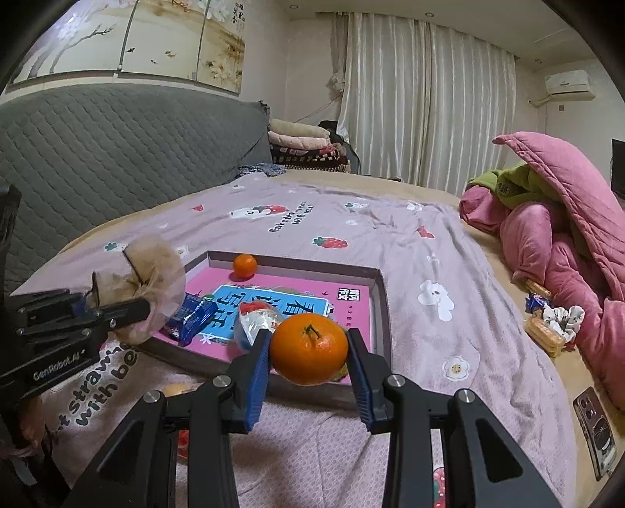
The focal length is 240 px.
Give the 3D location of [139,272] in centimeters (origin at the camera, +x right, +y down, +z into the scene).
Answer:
(-12.9, -0.1, 14.8)

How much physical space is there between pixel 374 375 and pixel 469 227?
34.86 inches

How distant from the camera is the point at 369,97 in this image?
6.861ft

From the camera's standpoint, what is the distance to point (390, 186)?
4.149 feet

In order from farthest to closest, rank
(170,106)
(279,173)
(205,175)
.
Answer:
(279,173) → (205,175) → (170,106)

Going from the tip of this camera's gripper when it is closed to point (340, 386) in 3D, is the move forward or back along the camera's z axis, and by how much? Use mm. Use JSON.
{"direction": "forward", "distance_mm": 42}

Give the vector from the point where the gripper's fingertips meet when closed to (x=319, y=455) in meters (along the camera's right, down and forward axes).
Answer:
(0.006, 0.105, 0.019)

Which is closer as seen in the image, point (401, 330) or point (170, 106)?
point (401, 330)

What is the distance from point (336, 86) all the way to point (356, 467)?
301.2cm

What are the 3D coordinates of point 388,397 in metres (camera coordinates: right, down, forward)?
(0.026, 0.041, 0.069)

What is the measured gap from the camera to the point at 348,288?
0.36m

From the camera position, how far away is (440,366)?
230 millimetres

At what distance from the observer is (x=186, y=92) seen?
853 mm

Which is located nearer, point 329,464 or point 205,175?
point 329,464

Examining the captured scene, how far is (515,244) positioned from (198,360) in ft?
2.28

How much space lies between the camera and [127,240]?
0.48 metres

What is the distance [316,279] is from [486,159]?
2.96m

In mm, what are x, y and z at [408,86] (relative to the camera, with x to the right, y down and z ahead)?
(1088, -2080, 1888)

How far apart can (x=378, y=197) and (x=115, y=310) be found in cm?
92.1

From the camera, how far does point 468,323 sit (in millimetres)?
292

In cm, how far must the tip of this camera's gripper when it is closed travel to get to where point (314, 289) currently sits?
22.9

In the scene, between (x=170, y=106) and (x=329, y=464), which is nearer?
(x=329, y=464)

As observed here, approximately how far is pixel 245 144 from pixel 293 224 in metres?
1.15

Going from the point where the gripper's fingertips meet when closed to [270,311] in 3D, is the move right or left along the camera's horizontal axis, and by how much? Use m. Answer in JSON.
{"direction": "left", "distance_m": 0.040}

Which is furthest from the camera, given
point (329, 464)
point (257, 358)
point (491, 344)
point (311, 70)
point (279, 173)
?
point (311, 70)

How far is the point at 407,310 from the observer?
0.32 m

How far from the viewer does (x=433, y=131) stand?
205.5 centimetres
